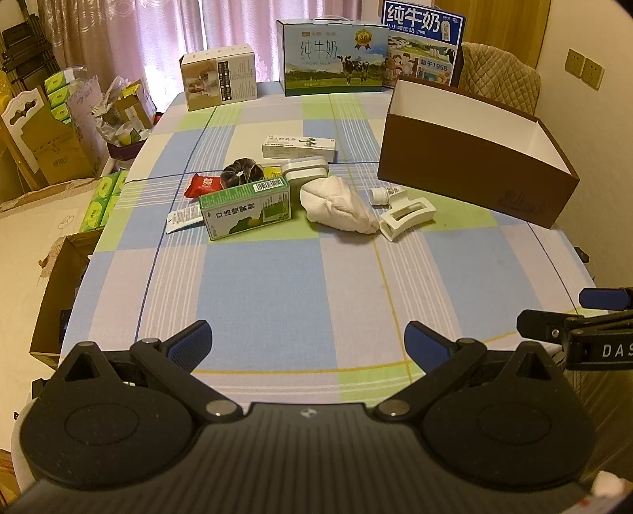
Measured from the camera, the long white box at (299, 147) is 0.48 m away.
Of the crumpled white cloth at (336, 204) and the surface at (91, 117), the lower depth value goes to the crumpled white cloth at (336, 204).
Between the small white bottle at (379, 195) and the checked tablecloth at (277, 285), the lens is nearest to the checked tablecloth.
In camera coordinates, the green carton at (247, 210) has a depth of 0.37 m.
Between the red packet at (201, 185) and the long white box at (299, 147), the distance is 0.18 m.
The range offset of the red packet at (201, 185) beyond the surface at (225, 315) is 0.11 m.
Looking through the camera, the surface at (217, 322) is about 0.31 m away.
